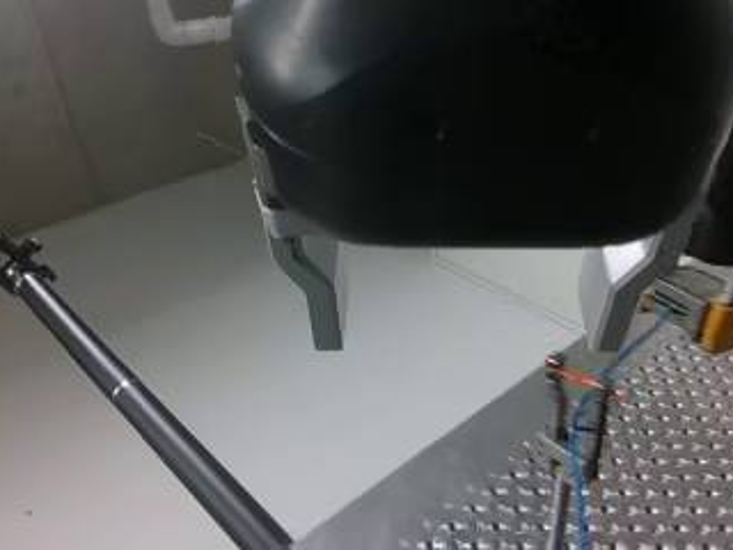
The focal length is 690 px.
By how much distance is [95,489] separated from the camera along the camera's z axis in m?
1.43

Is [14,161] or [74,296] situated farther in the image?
[14,161]

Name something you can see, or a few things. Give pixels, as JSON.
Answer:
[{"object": "clip", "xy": [569, 381]}]

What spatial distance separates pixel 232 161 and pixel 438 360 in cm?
159.0

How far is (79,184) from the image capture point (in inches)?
103.00

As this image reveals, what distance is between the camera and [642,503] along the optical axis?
44.5cm

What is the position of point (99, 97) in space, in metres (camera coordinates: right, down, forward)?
(-0.936, -0.625, 2.550)

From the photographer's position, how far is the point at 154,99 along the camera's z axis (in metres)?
2.66

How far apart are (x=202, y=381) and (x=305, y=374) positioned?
25.0cm

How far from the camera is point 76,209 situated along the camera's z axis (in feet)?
8.69

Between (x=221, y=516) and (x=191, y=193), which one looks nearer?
(x=221, y=516)

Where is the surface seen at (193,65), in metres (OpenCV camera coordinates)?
(-0.646, -0.787, 2.695)

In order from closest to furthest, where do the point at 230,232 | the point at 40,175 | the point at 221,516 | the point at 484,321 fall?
1. the point at 221,516
2. the point at 484,321
3. the point at 230,232
4. the point at 40,175

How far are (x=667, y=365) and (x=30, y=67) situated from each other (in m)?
2.40

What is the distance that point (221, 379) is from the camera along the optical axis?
5.622 ft

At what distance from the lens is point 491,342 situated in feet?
5.68

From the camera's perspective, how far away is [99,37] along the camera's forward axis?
2.48 meters

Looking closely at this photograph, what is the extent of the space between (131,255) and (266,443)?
101.5 centimetres
